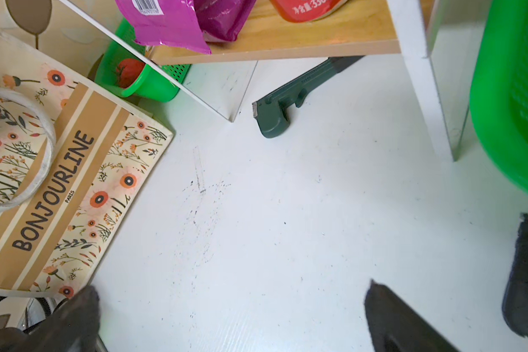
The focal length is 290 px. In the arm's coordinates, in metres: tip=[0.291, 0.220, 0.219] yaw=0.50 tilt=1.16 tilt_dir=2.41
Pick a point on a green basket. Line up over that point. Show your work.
Green basket: pixel (522, 90)
Going straight down, the gripper lands at: (387, 322)
Offset right in the image ≈ 0.130 m
Offset up in the image ≈ 0.113 m
Image right, in the arm's axes = (cos(yaw), sin(yaw)) = (cos(0.50), sin(0.50)) = (0.878, 0.479)
Image up, in the arm's axes = (-sin(yaw), cos(yaw)) = (-0.479, 0.878)
Move = offset right × image right + offset up × image up = 0.130 × (0.878, 0.479) + 0.113 × (-0.479, 0.878) = (0.060, 0.161) m
New position = tip + move = (0.291, 0.220) + (0.060, 0.161) = (0.351, 0.381) m
Length of the move = √(0.060² + 0.161²) = 0.172 m
Lined up already (within 0.02 m)? 0.172 ≥ 0.02, so no
